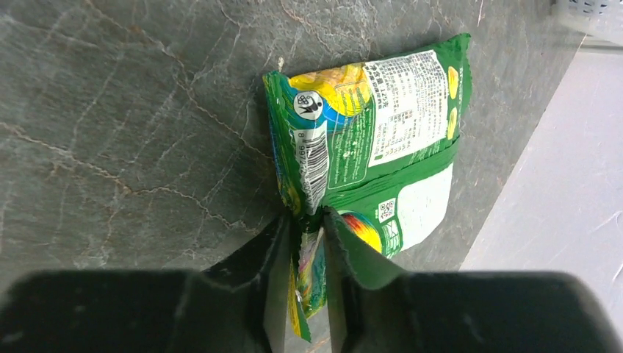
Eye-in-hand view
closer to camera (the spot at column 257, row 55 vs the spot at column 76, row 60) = spot at column 76, row 60
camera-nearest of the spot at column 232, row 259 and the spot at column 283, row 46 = spot at column 232, row 259
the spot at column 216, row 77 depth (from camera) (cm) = 10.7
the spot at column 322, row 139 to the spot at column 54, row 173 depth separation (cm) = 3.5
